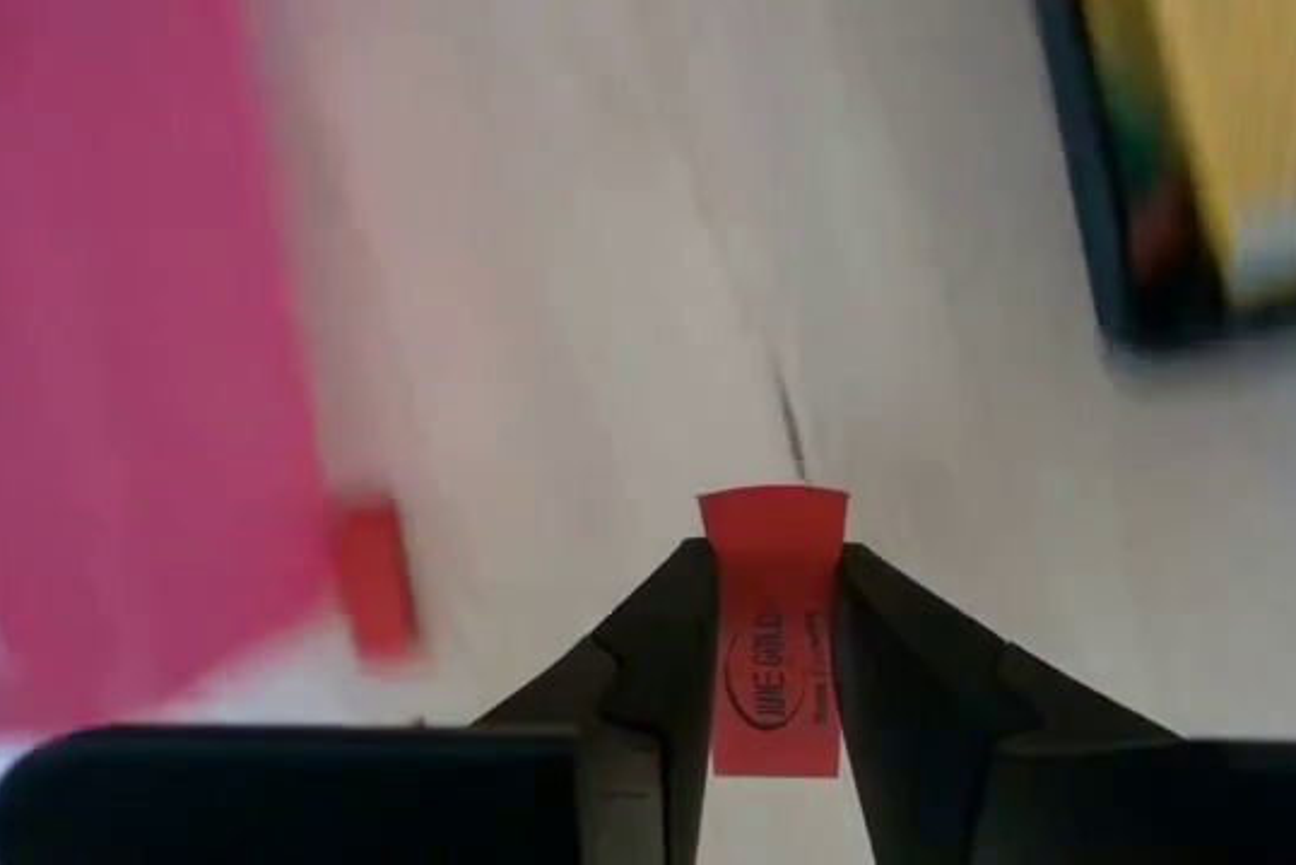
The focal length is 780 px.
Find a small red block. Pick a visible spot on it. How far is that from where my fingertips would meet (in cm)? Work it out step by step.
Where the fingertips would meet: at (768, 576), depth ≈ 11.0 cm
Small red block: at (776, 630), depth ≈ 10.8 cm
Ahead = object depth − fingertip depth = 10.8 − 11.0 = -0.2 cm
Right of the fingertips ≈ 0.1 cm
Down from the fingertips ≈ 0.7 cm
Total distance = √(ahead² + right² + down²) = √((-0.2)² + 0.1² + 0.7²) = 0.7 cm
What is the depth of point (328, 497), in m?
0.237
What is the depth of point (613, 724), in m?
0.058
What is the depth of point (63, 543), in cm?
27.3
